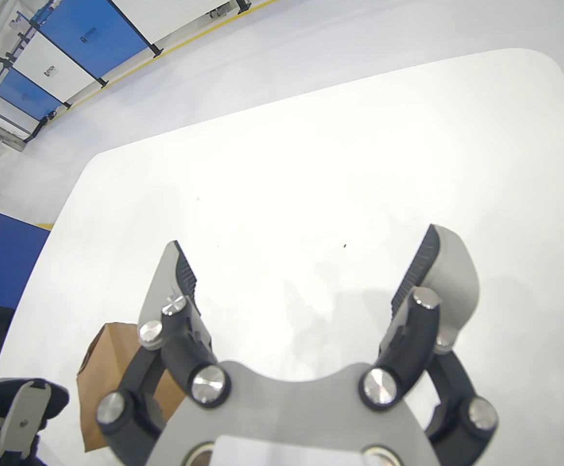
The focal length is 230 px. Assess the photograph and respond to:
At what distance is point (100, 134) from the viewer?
109.60 inches

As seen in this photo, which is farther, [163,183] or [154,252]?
[163,183]

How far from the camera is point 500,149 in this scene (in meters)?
0.21

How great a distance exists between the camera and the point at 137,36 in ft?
9.45

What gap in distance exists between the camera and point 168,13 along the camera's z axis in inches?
101.27

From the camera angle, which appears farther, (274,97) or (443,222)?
(274,97)

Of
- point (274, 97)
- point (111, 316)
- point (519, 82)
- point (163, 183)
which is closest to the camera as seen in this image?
point (519, 82)

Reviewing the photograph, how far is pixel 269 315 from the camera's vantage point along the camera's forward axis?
9.87 inches

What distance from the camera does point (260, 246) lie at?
0.950 ft

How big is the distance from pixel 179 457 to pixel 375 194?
255 millimetres

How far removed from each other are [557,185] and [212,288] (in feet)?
1.19

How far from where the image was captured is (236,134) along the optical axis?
403 mm

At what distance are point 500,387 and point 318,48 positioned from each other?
1.96m

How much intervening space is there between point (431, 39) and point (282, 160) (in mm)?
1477

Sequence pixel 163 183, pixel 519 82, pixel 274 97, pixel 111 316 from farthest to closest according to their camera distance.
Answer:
pixel 274 97 → pixel 163 183 → pixel 111 316 → pixel 519 82

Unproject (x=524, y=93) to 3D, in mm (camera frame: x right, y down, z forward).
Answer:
(261, -150, 216)

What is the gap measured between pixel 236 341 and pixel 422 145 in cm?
29.8

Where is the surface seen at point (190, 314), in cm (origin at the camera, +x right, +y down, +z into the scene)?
(-3.2, 2.9, 8.5)

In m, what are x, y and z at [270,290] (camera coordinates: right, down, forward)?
(-0.009, 0.062, 0.261)

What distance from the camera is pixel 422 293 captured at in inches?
2.90

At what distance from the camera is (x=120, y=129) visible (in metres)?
2.54

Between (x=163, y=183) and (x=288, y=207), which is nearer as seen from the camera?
(x=288, y=207)

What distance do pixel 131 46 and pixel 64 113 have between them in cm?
254.1
